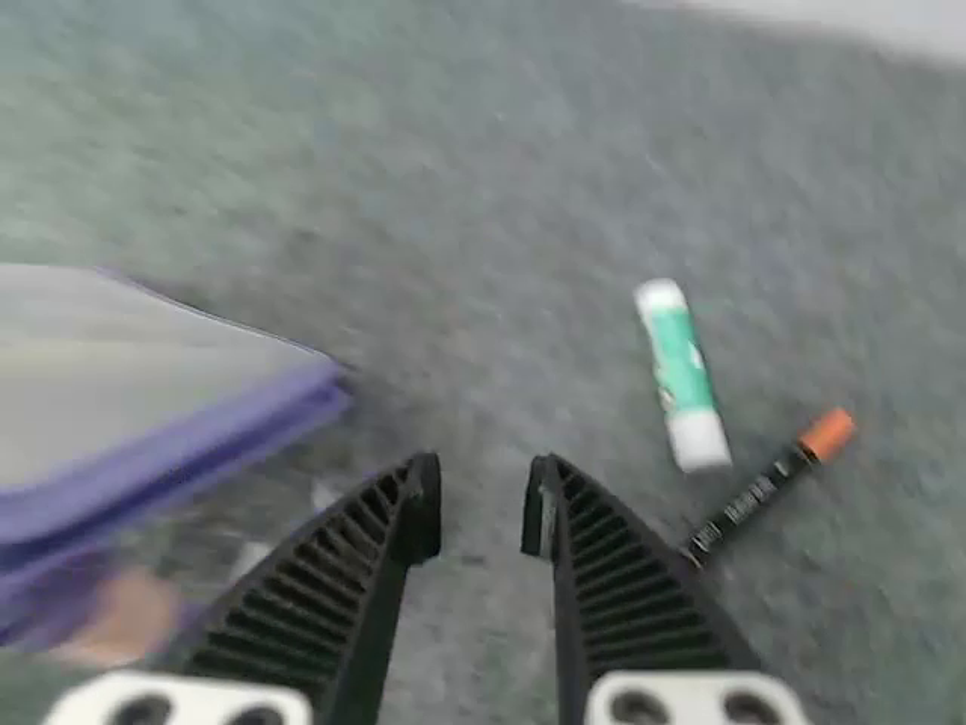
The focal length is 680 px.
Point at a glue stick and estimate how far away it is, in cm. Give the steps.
Position in the image: (699, 444)
Edge pixels: (657, 381), (704, 368)
Size in pixels = √((704 − 657)² + (381 − 368)²) = 49 px
Real size ≈ 1.9 cm
Depth = focal length × real size / size in pixels = 680 × 1.9 / 49 = 26.4 cm
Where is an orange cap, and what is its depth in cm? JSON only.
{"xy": [833, 429], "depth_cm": 28.8}
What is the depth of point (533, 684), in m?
0.245
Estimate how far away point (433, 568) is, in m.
0.259
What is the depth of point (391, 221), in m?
0.326
